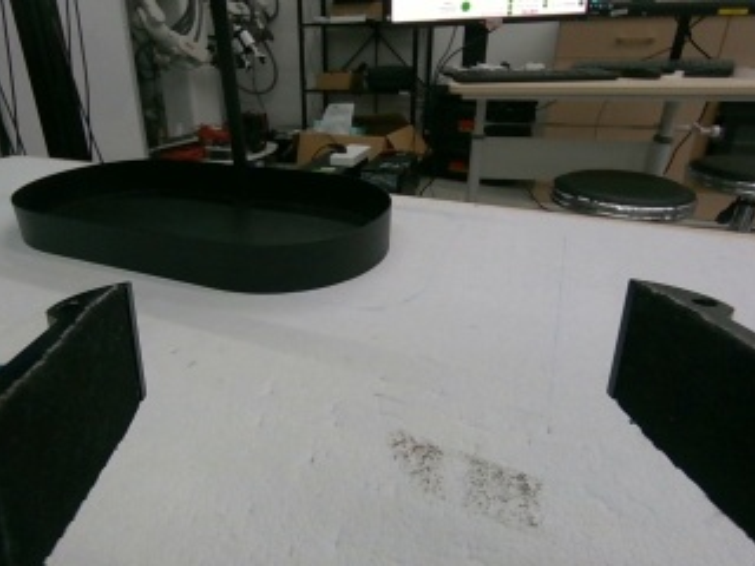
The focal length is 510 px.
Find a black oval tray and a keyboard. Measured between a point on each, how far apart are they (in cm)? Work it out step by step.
Black oval tray: at (253, 229), depth ≈ 39.4 cm
Keyboard: at (475, 74), depth ≈ 140.8 cm
Difference across the image ≈ 72.3 cm
Depth difference = 140.8 - 39.4 = 101.4 cm
Distance = √(difference across the image² + depth difference²) = √(72.3² + 101.4²) = 124.5 cm
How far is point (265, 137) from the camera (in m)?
2.67
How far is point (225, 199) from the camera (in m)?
0.46
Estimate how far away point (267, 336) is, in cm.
25.3
